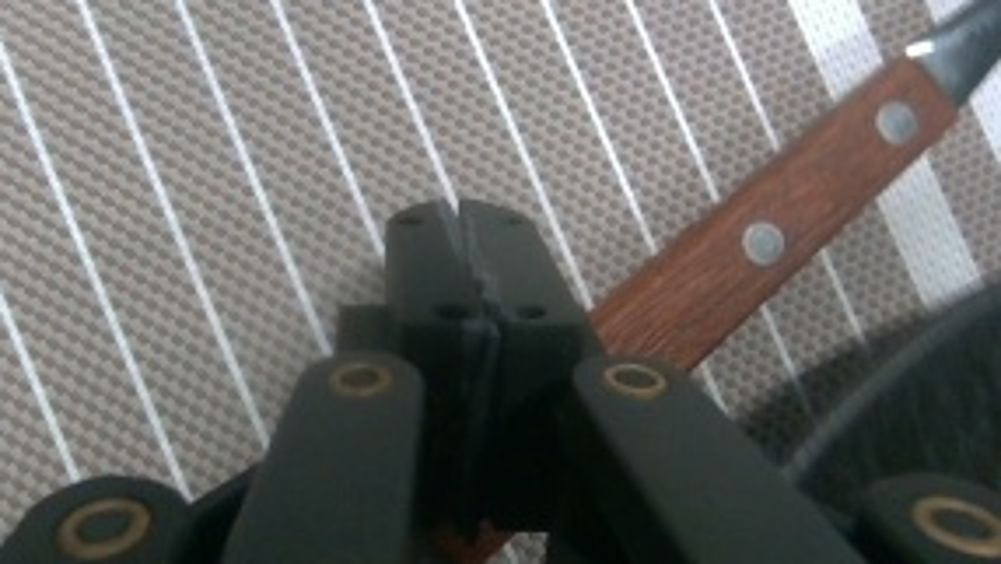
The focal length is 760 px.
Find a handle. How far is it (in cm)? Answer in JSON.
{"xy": [684, 303], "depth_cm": 9.8}
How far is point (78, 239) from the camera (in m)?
0.102
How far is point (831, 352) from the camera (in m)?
0.114
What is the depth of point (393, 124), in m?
0.108
